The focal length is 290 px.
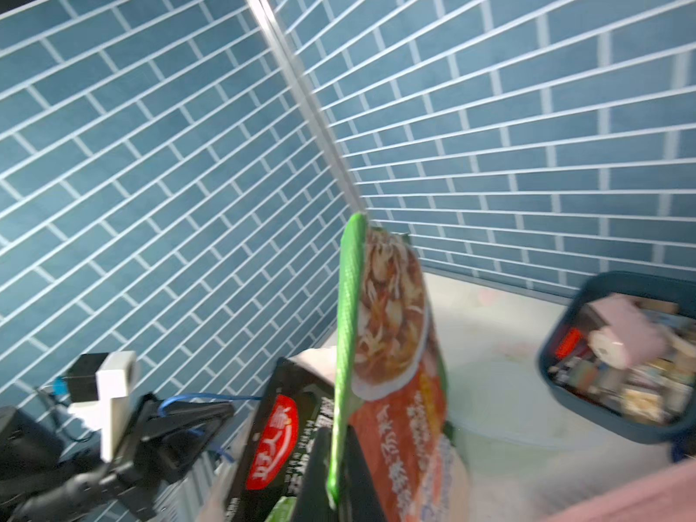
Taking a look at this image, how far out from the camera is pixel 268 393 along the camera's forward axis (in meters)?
0.359

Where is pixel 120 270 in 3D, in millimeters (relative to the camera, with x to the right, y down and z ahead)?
(-462, 18, 561)

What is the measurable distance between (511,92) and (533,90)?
0.031 m

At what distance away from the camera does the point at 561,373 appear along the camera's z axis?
0.480 meters

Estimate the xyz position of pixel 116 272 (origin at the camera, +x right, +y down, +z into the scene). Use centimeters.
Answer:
(-46.7, 2.2, 55.6)

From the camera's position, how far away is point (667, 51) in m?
0.350

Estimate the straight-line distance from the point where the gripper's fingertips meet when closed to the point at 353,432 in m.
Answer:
0.013

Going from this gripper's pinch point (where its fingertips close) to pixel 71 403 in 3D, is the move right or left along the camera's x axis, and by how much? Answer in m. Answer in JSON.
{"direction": "left", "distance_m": 0.252}

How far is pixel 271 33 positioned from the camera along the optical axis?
2.213ft

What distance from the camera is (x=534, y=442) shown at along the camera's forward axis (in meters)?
0.459

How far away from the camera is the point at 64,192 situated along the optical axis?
19.34 inches

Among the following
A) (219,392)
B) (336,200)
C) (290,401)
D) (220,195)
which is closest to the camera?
(290,401)

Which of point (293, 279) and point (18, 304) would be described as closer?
point (18, 304)

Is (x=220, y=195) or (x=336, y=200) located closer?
(x=220, y=195)

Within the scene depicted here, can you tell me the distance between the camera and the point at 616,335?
440 mm

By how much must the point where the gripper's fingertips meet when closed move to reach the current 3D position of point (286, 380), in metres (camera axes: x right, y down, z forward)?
(-0.076, 0.093, 0.281)

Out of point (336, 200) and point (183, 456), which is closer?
point (183, 456)

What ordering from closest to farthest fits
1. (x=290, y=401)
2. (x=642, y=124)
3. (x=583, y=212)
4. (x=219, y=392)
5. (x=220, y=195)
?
(x=290, y=401)
(x=642, y=124)
(x=583, y=212)
(x=220, y=195)
(x=219, y=392)

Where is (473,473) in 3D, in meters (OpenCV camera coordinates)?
(0.192, 0.308, 0.460)

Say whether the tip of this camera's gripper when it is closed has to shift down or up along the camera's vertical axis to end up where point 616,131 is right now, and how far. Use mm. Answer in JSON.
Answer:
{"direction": "up", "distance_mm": 214}

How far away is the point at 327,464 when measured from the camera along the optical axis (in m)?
0.079

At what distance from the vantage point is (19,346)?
47.9 cm

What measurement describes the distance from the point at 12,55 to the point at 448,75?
699mm

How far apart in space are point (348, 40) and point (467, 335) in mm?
613

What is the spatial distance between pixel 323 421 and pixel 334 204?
1.958 feet

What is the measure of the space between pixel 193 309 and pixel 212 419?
0.435 metres

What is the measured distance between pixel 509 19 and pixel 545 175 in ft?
0.738
